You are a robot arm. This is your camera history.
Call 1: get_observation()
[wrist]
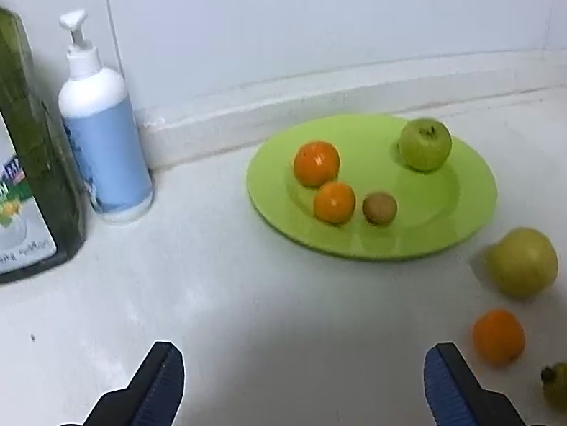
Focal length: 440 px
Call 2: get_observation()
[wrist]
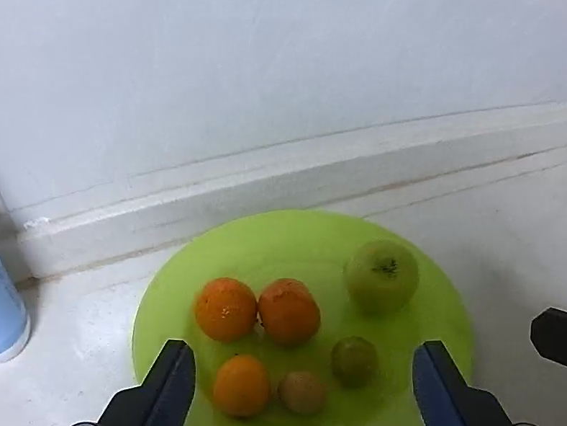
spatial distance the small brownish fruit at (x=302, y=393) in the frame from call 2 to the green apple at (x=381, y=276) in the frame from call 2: 9.0 centimetres.
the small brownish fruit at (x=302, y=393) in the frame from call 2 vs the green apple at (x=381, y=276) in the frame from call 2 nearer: The small brownish fruit.
